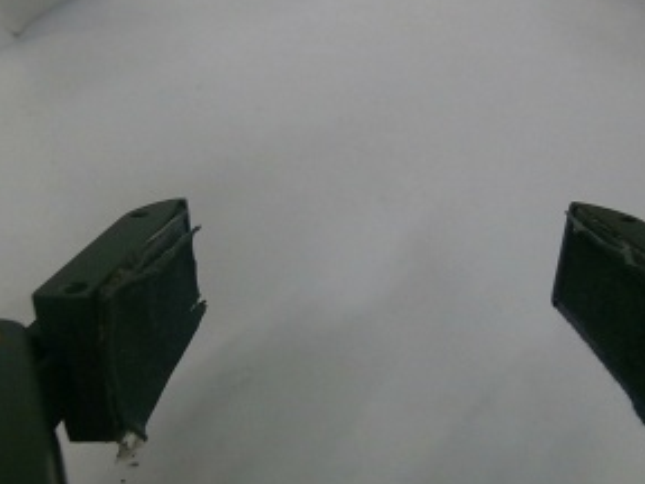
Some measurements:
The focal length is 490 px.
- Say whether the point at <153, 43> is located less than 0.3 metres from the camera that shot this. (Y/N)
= Y
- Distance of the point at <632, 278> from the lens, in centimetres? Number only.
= 7.8
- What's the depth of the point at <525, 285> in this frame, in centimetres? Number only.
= 14.8
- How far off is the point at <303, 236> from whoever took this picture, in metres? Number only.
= 0.151
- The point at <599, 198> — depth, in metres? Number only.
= 0.170
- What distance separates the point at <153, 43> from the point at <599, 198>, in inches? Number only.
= 7.0
